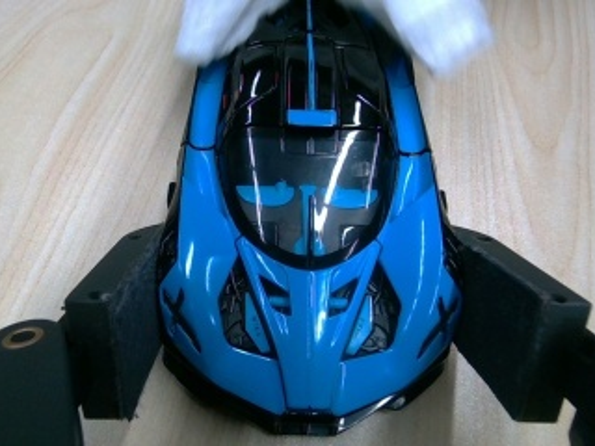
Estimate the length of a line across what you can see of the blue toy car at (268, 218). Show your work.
Actual span ≈ 5.7 cm
Opposite edges: (168, 218), (445, 218)
Span in pixels = 445 - 168 = 277 px
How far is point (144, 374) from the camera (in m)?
0.076
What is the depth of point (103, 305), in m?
0.062
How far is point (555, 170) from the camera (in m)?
0.129
